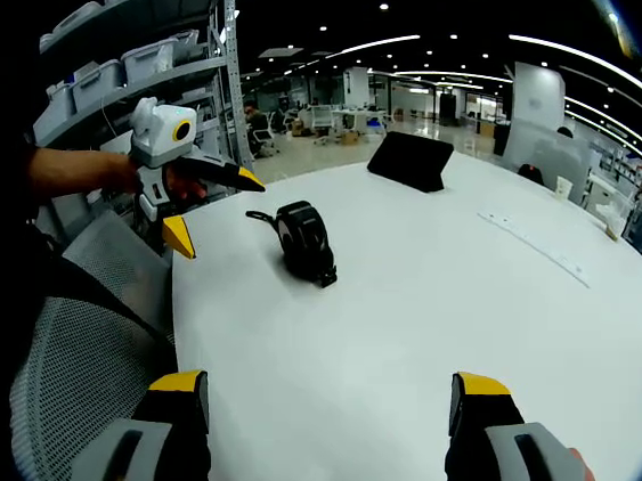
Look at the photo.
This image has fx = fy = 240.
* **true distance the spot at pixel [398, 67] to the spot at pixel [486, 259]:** 6.50 m.
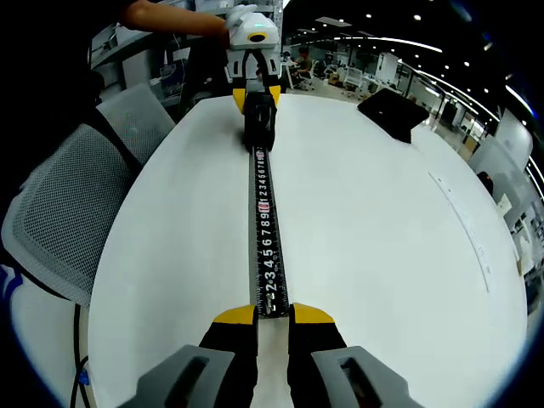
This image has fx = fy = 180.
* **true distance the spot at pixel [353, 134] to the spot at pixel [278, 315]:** 0.38 m.
